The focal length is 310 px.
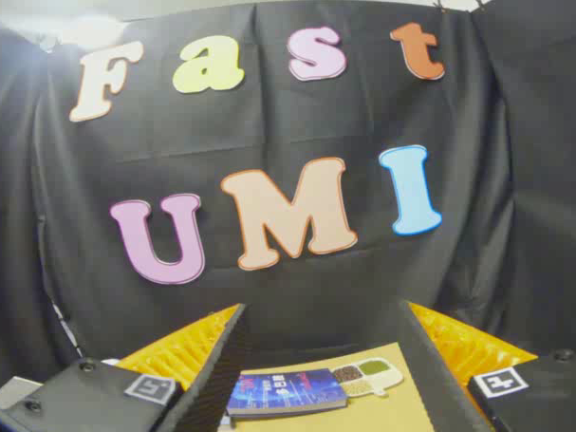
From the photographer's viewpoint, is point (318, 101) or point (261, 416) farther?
point (318, 101)

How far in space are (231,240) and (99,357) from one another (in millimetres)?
764

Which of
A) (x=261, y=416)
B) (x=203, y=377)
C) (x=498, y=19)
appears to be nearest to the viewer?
(x=203, y=377)

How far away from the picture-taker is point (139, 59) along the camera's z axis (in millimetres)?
811

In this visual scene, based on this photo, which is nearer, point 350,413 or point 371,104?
point 350,413

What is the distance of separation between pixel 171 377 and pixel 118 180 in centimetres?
92.5

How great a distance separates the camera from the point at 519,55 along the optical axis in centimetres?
67.0

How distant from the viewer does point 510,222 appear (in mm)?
834

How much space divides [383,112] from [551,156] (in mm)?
552

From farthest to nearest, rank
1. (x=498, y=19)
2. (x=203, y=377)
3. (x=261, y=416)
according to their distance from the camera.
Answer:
(x=498, y=19)
(x=261, y=416)
(x=203, y=377)

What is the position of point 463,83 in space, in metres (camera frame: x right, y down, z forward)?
(0.592, -0.514, 0.846)

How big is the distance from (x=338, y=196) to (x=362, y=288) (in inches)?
12.82

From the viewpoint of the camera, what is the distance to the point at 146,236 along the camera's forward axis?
2.905ft

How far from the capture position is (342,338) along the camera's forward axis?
89.9 cm

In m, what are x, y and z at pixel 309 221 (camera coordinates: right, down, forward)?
(0.061, 0.019, 0.878)

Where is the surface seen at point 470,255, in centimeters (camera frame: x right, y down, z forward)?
(57.3, 16.1, 86.7)

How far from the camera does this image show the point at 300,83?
842mm

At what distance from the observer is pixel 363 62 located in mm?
844

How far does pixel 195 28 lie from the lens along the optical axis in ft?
2.652

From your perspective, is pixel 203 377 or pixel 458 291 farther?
pixel 458 291

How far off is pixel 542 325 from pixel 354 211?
0.778 meters

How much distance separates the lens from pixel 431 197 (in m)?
0.874

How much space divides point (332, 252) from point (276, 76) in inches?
24.27
